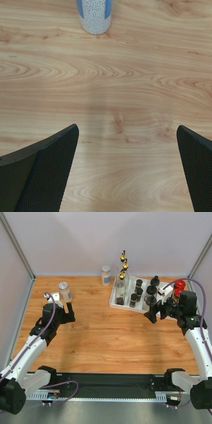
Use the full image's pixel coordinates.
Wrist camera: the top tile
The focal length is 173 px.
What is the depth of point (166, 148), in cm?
31.4
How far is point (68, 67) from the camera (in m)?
0.313
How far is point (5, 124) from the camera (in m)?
0.280
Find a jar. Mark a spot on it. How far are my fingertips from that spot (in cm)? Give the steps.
Where the fingertips would meet: pixel (127, 131), depth ≈ 14.9 cm
Jar: pixel (95, 15), depth ≈ 27.9 cm
Ahead = object depth − fingertip depth = 27.9 − 14.9 = 13.0 cm
Right of the fingertips ≈ -5.3 cm
Down from the fingertips ≈ -17.0 cm
Total distance = √(ahead² + right² + down²) = √(13.0² + (-5.3)² + (-17.0)²) = 22.0 cm
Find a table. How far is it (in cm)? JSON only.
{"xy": [130, 79], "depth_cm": 32.6}
